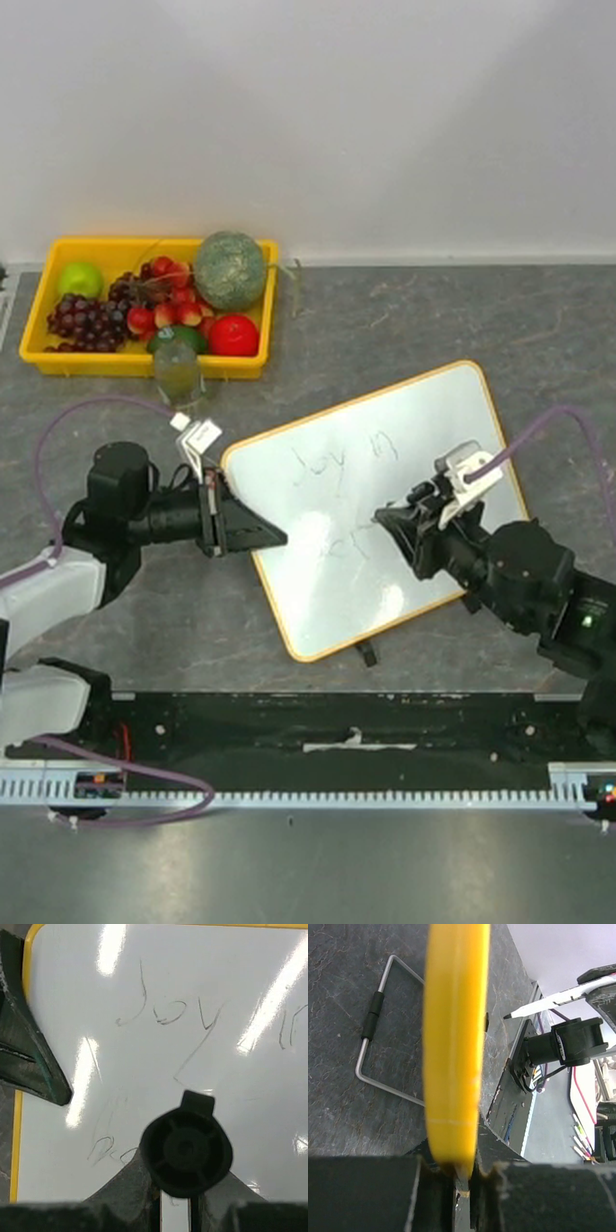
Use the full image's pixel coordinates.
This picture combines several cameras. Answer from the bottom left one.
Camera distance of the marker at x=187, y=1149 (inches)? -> 2.9 inches
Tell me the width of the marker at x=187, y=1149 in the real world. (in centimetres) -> 1.7 centimetres
